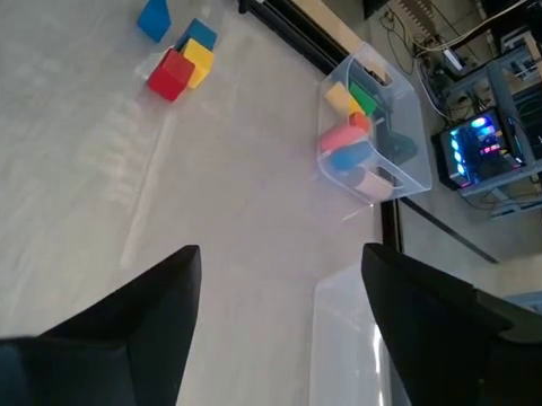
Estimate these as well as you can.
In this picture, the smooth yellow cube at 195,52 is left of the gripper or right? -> left
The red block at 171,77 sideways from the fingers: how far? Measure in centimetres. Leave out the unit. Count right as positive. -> -8.2
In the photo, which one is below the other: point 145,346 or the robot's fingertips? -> point 145,346
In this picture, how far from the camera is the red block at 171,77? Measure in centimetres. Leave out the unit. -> 33.6
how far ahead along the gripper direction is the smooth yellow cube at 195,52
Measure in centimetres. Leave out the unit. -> 29.2
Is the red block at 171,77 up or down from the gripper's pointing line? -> up
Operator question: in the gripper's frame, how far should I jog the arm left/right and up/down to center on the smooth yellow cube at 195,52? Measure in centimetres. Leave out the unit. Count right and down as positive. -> -6.3, -6.9
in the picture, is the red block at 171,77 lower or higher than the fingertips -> higher
